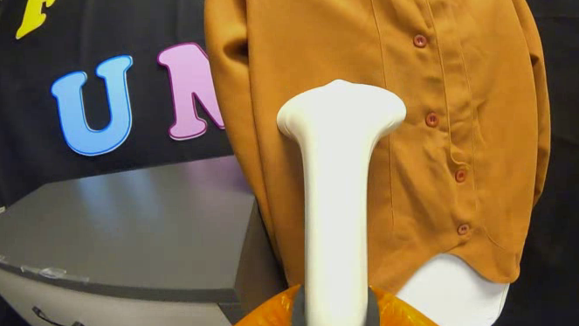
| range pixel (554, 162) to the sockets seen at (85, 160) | Not found. |
| the shirt seen at (396, 51) observed depth | 26.5 centimetres. |
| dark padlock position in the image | Dark padlock not found. |
